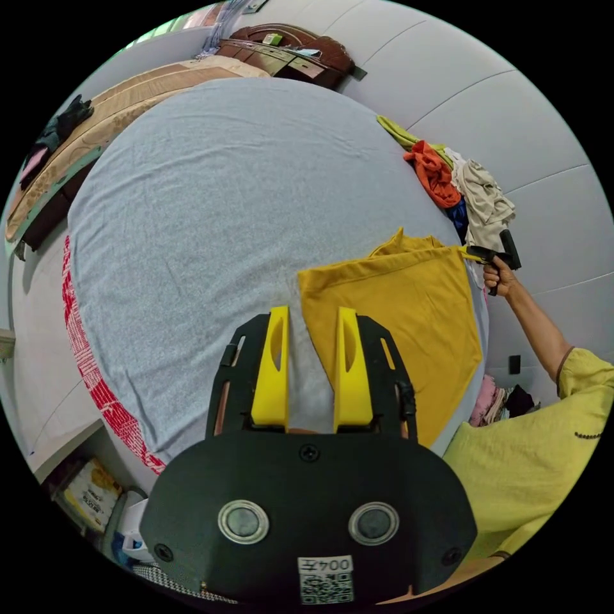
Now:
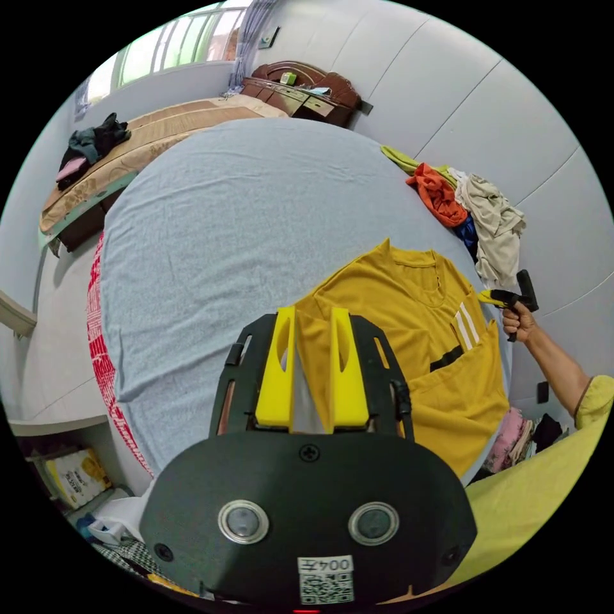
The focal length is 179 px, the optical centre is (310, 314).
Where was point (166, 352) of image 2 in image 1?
[196, 386]
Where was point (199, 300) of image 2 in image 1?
[222, 319]
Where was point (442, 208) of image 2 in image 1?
[437, 189]
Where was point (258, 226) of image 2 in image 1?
[273, 214]
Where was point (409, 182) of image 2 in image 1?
[406, 158]
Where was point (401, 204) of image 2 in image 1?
[403, 184]
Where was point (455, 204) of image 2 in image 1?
[450, 186]
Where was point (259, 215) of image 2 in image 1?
[271, 199]
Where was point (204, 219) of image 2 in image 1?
[203, 204]
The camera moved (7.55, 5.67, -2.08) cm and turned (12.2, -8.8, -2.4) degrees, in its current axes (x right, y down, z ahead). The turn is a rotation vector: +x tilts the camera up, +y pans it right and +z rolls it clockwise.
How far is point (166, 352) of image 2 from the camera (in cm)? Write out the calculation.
In image 1: (196, 386)
Lens distortion: too large to triangulate
Depth ≈ 17.1 cm
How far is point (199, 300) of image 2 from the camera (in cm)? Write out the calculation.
In image 1: (222, 319)
Lens distortion: too large to triangulate
Depth ≈ 20.4 cm
